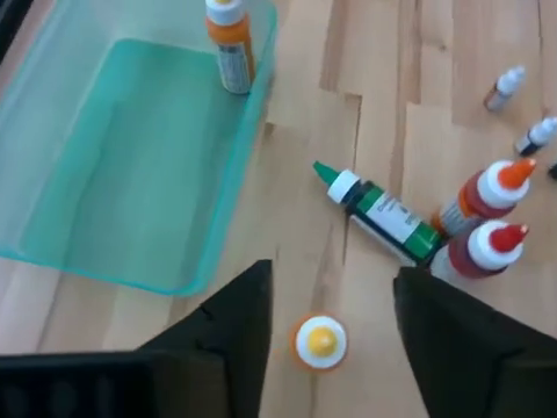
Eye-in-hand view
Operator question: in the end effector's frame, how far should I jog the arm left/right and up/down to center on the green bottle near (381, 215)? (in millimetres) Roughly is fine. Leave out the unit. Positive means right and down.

(49, 46)

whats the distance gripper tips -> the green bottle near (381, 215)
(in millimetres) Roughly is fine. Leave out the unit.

188

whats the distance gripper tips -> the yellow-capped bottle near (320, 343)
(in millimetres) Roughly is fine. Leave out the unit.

99

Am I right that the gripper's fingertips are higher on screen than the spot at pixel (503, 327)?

yes

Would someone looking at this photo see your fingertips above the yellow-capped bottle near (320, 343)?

yes

